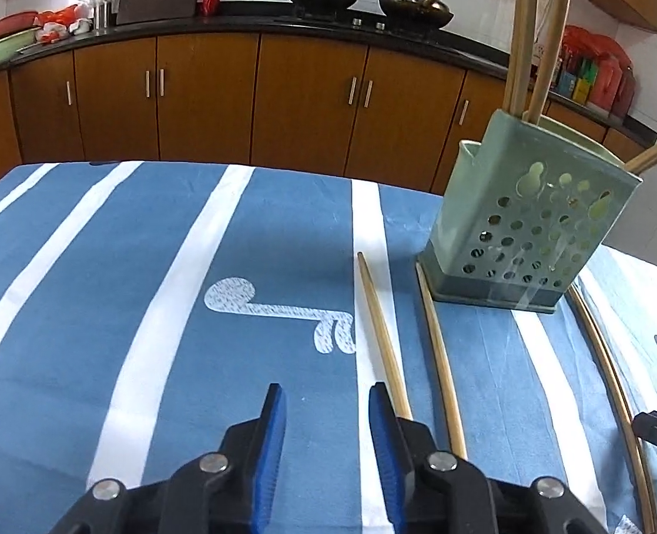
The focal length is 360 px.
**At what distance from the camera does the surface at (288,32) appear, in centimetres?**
~103.6 cm

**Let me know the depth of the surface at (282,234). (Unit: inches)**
~11.1 in

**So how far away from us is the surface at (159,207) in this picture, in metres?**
~0.289 m

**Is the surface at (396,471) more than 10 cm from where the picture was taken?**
no

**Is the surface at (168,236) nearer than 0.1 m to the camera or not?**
no

